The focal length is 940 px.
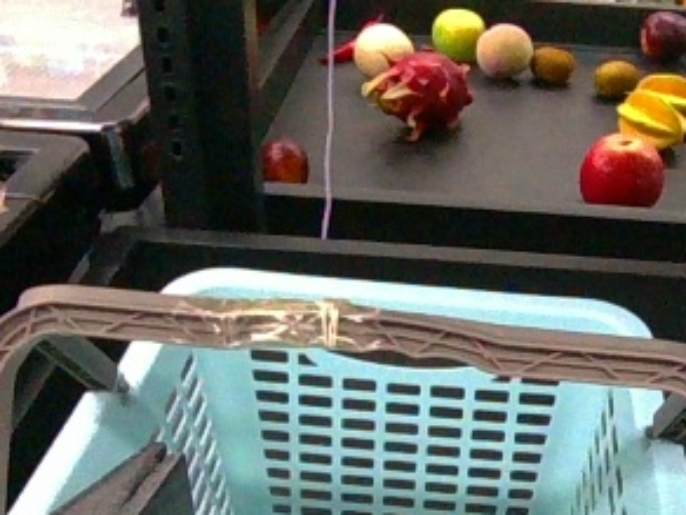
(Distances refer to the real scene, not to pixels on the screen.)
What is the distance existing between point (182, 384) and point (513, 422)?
0.672ft

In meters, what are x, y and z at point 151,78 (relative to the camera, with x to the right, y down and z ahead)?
(-0.155, -0.147, 0.816)

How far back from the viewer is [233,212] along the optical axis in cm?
90.7

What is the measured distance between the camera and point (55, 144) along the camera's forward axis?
837mm

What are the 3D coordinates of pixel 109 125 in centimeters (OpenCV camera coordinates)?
(-20.0, -11.3, 85.8)

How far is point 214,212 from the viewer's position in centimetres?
90.2

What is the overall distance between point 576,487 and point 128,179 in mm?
505

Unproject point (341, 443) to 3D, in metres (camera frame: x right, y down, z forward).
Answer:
(0.000, 0.122, 0.616)

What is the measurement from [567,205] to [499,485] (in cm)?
40.8

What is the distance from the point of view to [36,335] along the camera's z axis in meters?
0.35

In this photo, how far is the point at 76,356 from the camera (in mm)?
430

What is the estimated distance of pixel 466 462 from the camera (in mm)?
607

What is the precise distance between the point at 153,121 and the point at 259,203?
132 mm

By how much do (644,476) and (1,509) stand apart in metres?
0.28

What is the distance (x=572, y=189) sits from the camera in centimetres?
111.4

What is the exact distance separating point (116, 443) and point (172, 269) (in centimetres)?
40.3

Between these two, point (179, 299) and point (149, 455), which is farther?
point (179, 299)

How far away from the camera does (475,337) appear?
320 mm

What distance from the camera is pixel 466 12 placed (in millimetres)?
1449
